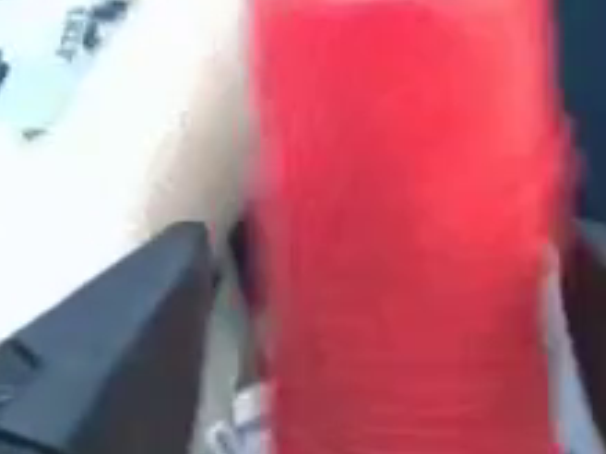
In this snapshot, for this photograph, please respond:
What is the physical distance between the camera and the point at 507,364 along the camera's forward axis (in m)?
0.10

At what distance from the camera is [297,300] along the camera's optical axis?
0.10m

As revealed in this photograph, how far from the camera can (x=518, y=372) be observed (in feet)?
0.33

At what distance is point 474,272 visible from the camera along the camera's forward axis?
10.0 cm

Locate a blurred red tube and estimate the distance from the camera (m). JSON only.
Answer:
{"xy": [408, 289], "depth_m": 0.101}

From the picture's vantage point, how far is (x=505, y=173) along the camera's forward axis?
0.10 metres

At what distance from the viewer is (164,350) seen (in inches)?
3.34

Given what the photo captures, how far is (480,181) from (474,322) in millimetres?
16

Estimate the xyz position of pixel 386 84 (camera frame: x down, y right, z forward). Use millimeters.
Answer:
(-15, 9, 96)

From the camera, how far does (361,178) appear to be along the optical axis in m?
0.10

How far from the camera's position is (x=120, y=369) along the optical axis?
0.07m

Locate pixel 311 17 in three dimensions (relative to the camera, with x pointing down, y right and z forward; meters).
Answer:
(-0.023, 0.001, 0.096)
